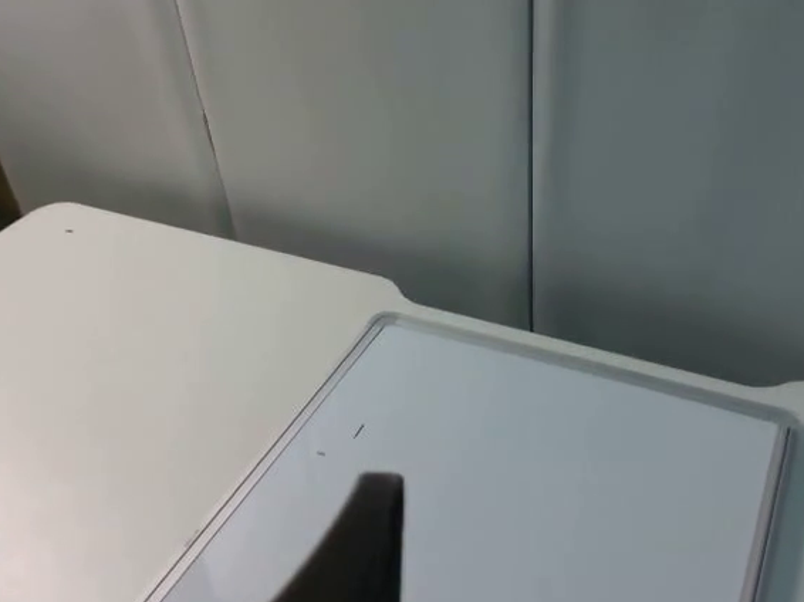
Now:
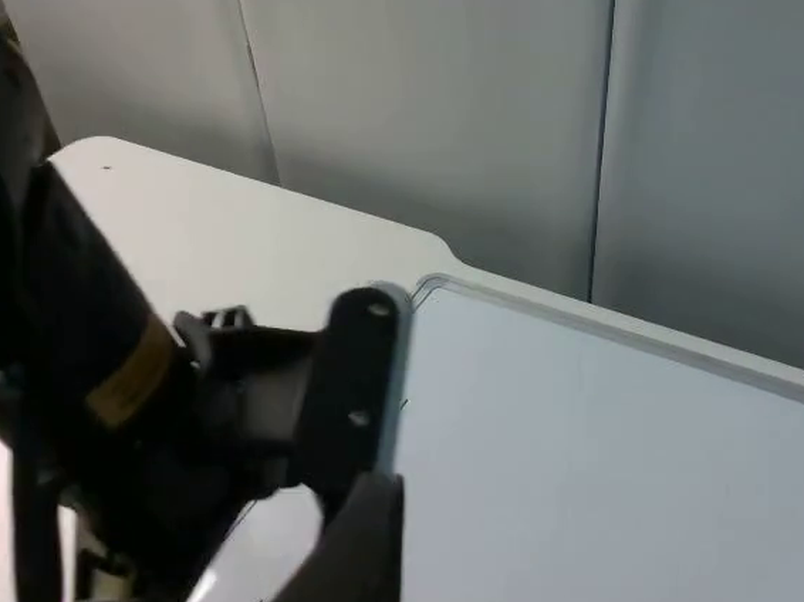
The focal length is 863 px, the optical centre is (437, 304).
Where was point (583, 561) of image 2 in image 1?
[528, 563]
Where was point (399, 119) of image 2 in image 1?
[346, 172]
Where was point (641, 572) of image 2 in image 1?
[581, 569]
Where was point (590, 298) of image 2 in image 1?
[531, 330]
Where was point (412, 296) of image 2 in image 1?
[363, 335]
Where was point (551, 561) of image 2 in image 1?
[499, 565]
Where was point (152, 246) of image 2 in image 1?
[114, 300]
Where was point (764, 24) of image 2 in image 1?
[663, 73]
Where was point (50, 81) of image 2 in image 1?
[9, 151]
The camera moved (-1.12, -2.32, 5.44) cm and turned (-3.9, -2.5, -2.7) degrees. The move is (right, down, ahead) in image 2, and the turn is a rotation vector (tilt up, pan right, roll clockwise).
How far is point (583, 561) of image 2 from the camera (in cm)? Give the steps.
Same point in image 1: (528, 563)
Lens distortion: small
Corrected for the turn = (528, 563) rotated by (3.9, 2.5, 2.7) degrees = (553, 506)
Parallax in y = 506 - 561 = -55 px
Pixels from centre = 506 - 304 = 202 px
Depth = (focal length * move down - pixels from centre * move ahead) / parallax = (863 * (-2.32) - 202 * 5.44) / (-55) = (-2002.16 - 1098.88) / (-55) = -3101.04 / (-55) = 56.4 cm
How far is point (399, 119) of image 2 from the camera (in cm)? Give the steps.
Same point in image 1: (346, 172)
Lens distortion: small
Corrected for the turn = (346, 172) rotated by (3.9, 2.5, 2.7) degrees = (391, 108)
Parallax in y = 108 - 119 = -11 px
Pixels from centre = 108 - 304 = -196 px
Depth = (focal length * move down - pixels from centre * move ahead) / parallax = (863 * (-2.32) - (-196) * 5.44) / (-11) = (-2002.16 - (-1066.24)) / (-11) = -935.92 / (-11) = 85.1 cm
